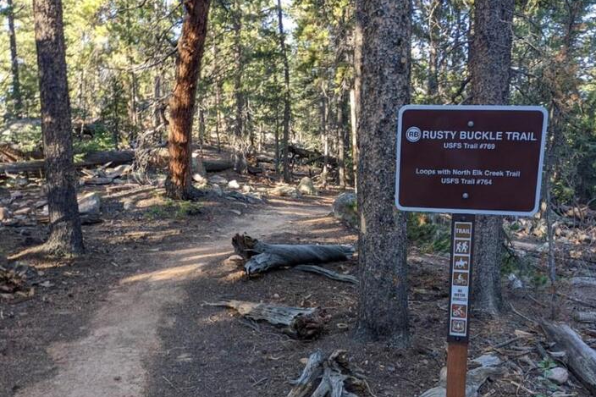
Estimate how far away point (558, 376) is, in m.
4.941
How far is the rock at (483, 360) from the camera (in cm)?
513.7
